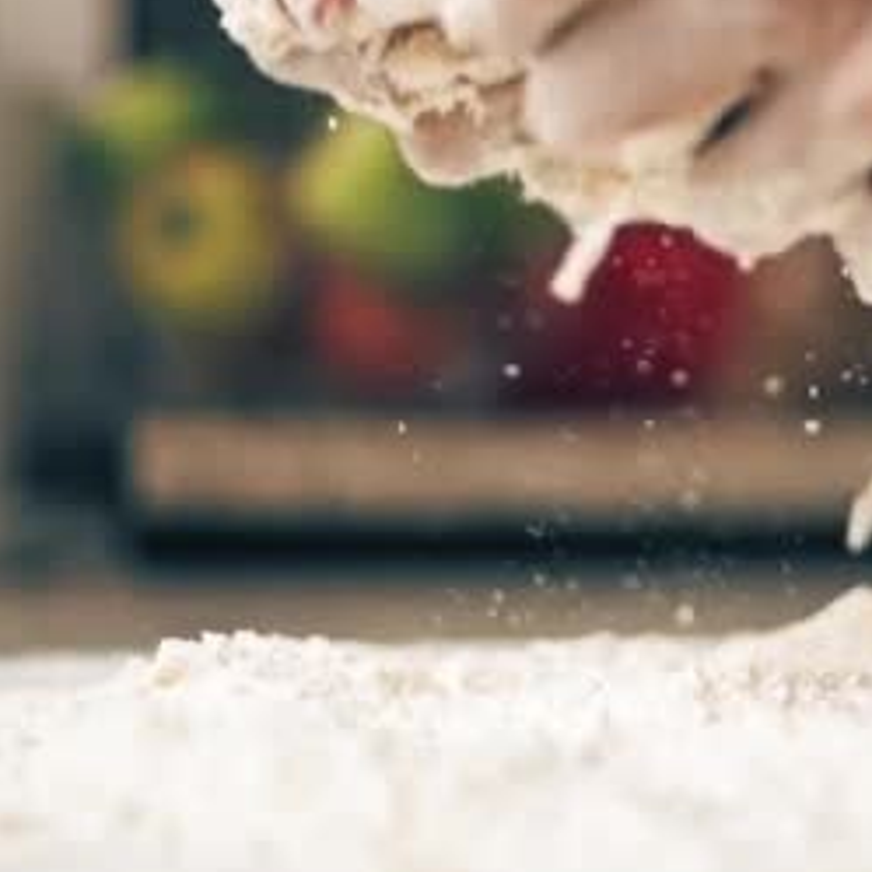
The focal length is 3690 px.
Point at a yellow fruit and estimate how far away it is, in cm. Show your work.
Pixel: (204, 243)
Endpoints: (197, 148), (211, 330)
Size in pixels = sqrt((211 - 197)**2 + (330 - 148)**2) = 183 px
Actual size ~ 6.4 cm
Distance from the camera = focal length * actual size / size in pixels = 3690 * 6.4 / 183 = 129.0 cm
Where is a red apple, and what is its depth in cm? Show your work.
Pixel: (632, 327)
Endpoints: (513, 383), (740, 278)
Size in pixels = sqrt((740 - 513)**2 + (383 - 278)**2) = 250 px
Actual size ~ 8.3 cm
Distance from the camera = focal length * actual size / size in pixels = 3690 * 8.3 / 250 = 122.5 cm
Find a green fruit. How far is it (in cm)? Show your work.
Pixel: (390, 211)
Endpoints: (299, 166), (488, 257)
Size in pixels = sqrt((488 - 299)**2 + (257 - 166)**2) = 210 px
Actual size ~ 7.1 cm
Distance from the camera = focal length * actual size / size in pixels = 3690 * 7.1 / 210 = 124.8 cm
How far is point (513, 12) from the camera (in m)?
0.76
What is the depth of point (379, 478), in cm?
122.5
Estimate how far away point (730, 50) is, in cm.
75.7
